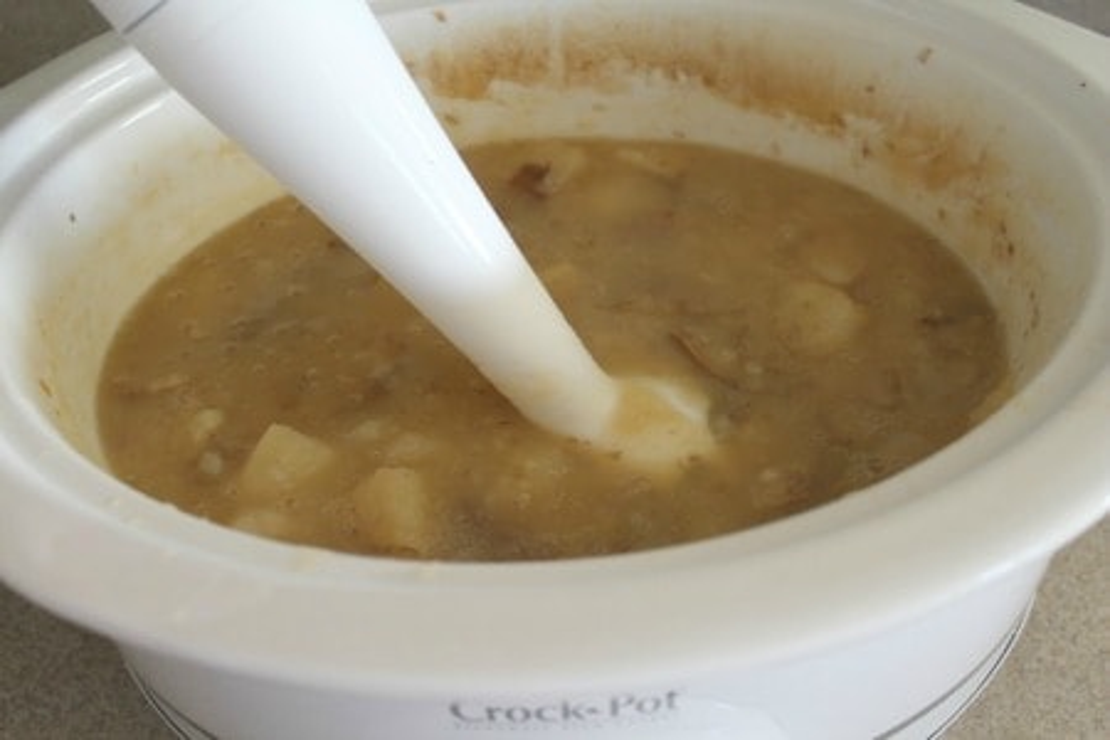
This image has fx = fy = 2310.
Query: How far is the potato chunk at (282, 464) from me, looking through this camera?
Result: 596 mm
